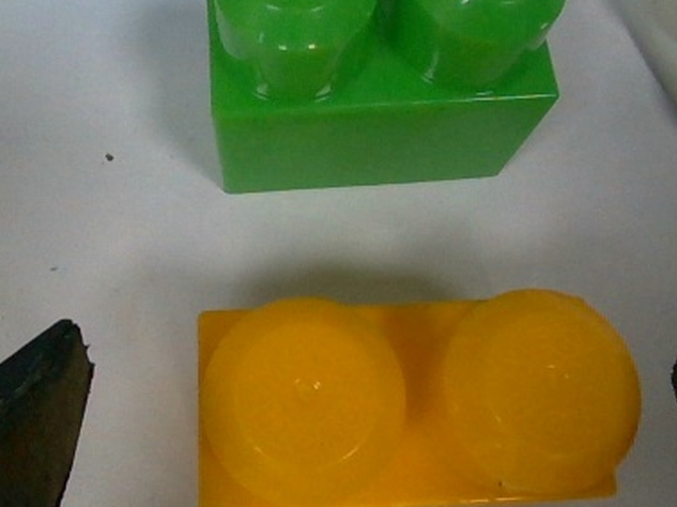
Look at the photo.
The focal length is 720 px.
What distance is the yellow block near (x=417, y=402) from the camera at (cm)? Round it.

About 10 cm.

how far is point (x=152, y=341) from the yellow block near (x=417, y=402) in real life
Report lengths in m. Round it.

About 0.06 m.

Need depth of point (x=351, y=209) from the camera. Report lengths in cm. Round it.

About 16 cm.

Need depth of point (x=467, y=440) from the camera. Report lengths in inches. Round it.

About 4 in.

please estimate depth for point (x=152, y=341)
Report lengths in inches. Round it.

About 6 in.

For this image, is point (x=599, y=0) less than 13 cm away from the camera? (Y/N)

N.

